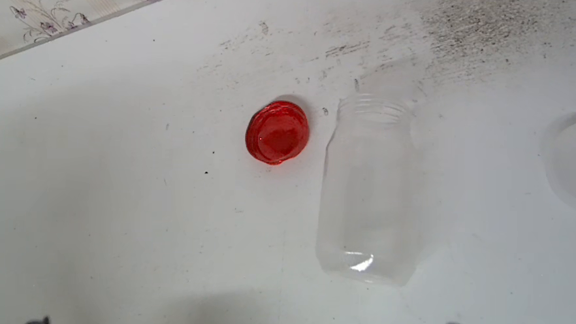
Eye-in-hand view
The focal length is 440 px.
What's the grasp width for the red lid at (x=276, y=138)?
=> The red lid at (x=276, y=138) is roughly 6.5 centimetres across.
